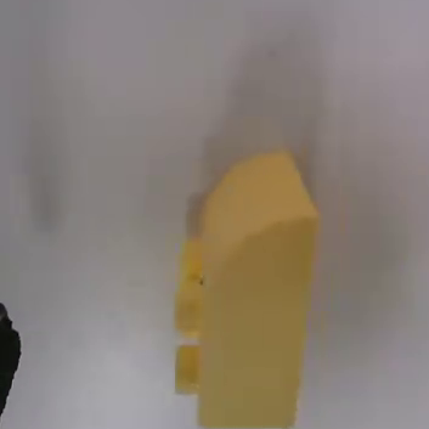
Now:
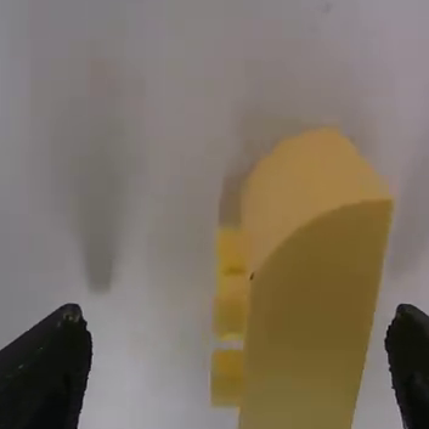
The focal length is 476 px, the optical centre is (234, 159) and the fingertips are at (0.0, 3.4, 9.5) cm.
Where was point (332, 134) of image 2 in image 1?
[280, 159]
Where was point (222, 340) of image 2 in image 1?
[185, 337]
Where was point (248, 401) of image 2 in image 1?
[205, 390]
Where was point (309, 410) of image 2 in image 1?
[258, 394]
